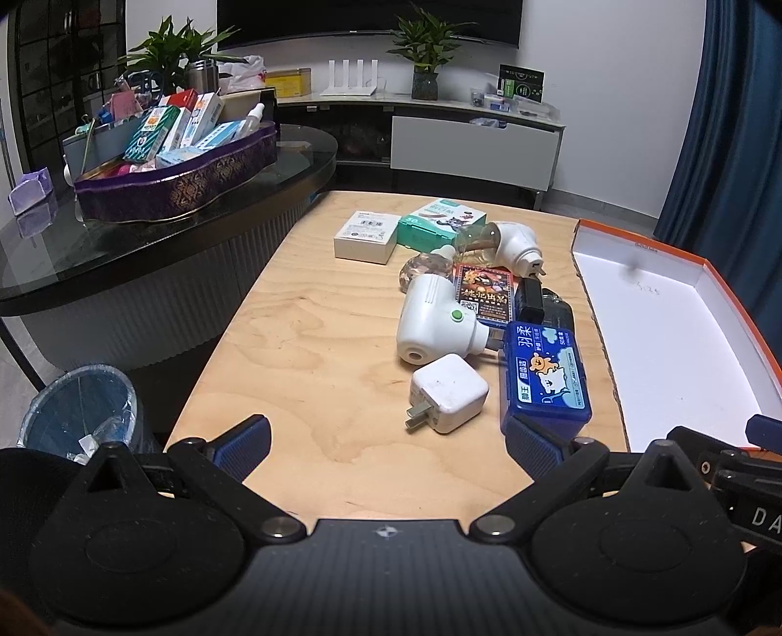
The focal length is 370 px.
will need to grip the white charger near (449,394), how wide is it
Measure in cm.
about 5.0 centimeters
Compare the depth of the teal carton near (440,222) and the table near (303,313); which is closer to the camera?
the table
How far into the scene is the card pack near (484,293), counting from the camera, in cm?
about 31.8 centimeters
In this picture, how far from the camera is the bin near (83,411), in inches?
about 15.5 inches
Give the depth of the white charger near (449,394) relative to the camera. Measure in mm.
about 224 millimeters
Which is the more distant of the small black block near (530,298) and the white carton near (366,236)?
the white carton
